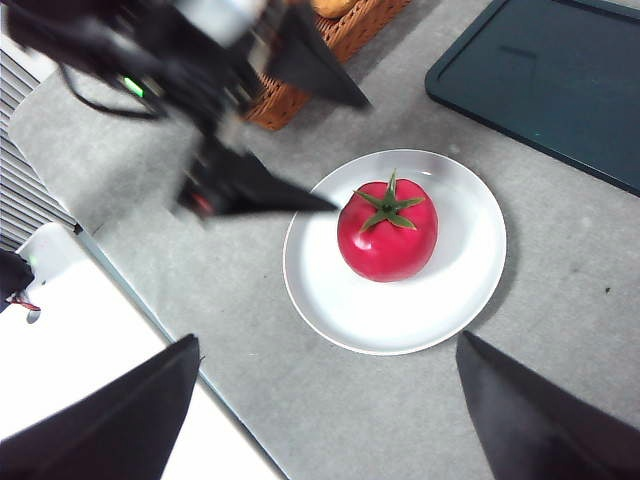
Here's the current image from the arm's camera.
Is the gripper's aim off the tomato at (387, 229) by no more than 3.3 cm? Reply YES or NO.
NO.
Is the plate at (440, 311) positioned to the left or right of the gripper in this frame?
Right for the plate at (440, 311).
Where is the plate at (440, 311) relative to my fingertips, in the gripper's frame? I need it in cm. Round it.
It's 9 cm right, 11 cm down and 20 cm forward.
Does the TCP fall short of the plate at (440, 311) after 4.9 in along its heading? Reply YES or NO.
YES.
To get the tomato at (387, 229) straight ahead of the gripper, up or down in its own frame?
You'd move down.
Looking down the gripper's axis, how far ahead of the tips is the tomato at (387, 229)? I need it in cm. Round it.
20 cm along the approach axis.
